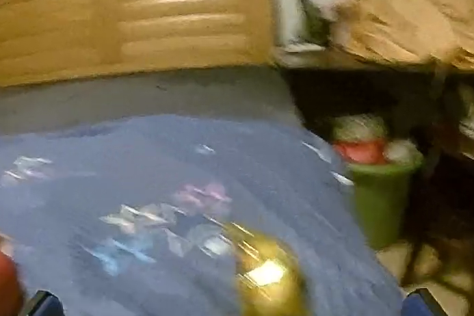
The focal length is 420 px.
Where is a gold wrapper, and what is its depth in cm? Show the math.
Position in the image: (271, 282)
Opposite edges: (235, 279), (299, 267)
Size in pixels = sqrt((299 - 235)^2 + (279 - 267)^2) = 65 px
True size: about 4.9 cm
Distance from the camera = focal length * true size / size in pixels = 420 * 4.9 / 65 = 31.7 cm
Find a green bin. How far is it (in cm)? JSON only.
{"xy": [380, 187], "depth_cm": 122.8}
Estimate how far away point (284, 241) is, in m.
0.403
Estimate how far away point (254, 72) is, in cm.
164.9
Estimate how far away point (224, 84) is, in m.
1.458
